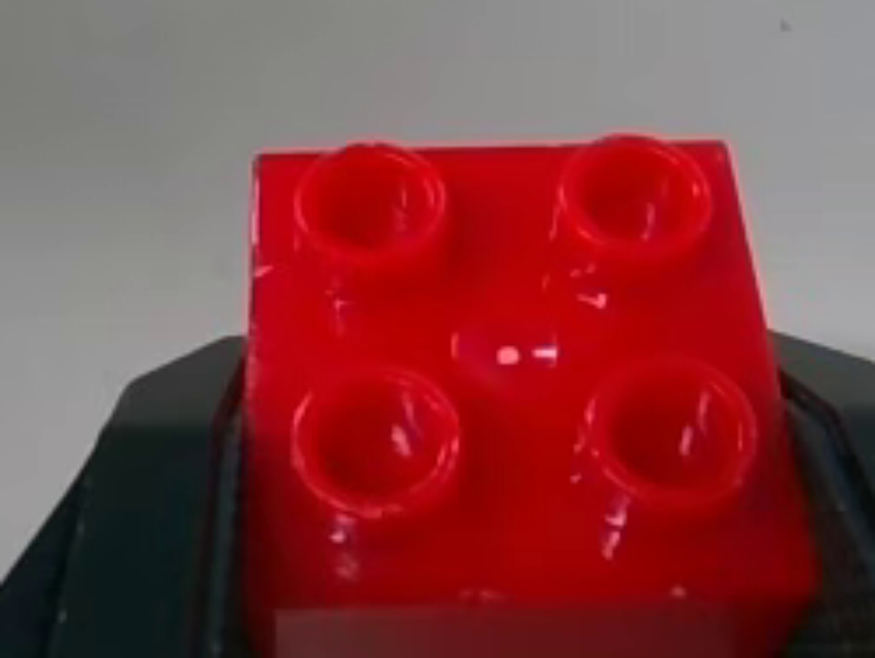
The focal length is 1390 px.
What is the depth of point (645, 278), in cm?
7.9
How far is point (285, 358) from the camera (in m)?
0.079
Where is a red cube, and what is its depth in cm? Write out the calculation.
Location: (533, 565)
Endpoints: (242, 466), (788, 452)
Span in the image = sqrt((788 - 242)^2 + (466 - 452)^2) = 546 px
Actual span ≈ 3.0 cm
Distance = focal length * actual span / span in the image = 1390 * 3.0 / 546 = 7.6 cm
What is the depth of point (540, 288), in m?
0.080
